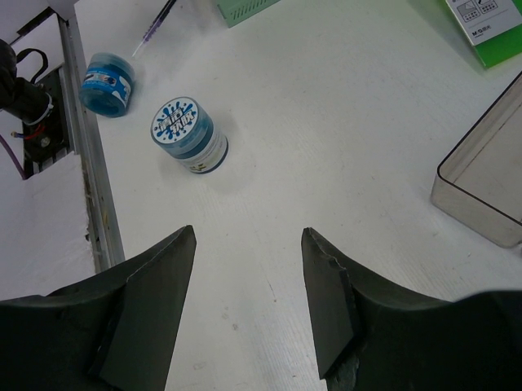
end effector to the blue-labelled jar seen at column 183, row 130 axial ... 0.190 m
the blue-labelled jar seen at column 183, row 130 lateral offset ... 0.077 m left
